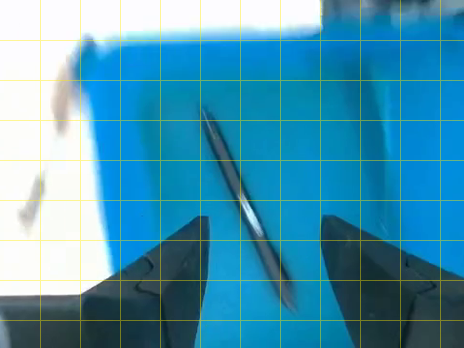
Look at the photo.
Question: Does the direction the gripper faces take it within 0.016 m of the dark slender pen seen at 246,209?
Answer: no

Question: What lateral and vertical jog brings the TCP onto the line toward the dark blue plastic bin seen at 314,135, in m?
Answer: right: 0.041 m and up: 0.009 m

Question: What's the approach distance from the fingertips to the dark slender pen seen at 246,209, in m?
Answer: around 0.092 m

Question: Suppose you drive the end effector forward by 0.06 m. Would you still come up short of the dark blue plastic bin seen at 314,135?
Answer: yes

